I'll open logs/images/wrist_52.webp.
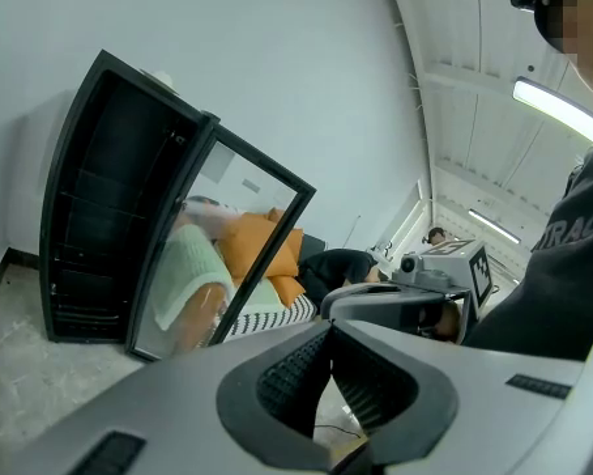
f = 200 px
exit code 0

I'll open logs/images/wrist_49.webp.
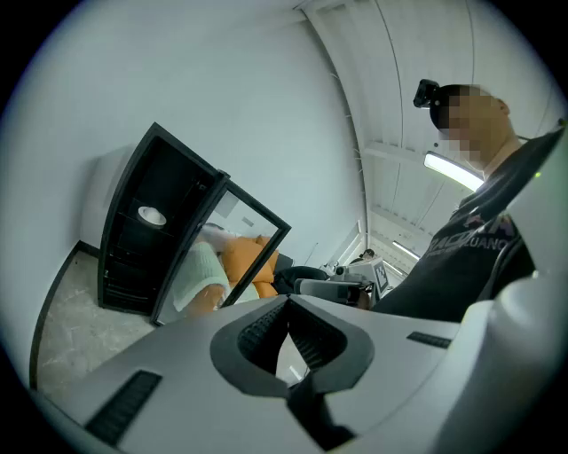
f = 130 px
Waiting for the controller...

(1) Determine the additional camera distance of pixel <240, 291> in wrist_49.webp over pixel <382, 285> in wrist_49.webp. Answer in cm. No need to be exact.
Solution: 42 cm.
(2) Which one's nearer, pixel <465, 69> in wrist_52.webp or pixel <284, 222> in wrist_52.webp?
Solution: Pixel <284, 222> in wrist_52.webp.
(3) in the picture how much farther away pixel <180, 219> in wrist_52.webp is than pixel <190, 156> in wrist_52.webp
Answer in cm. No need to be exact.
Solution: 10 cm.
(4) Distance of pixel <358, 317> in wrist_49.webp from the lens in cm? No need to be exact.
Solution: 6 cm.
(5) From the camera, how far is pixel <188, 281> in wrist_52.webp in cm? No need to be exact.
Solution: 65 cm.
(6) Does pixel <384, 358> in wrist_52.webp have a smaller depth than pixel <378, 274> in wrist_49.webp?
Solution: Yes.
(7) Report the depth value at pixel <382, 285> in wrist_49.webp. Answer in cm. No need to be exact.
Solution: 21 cm.
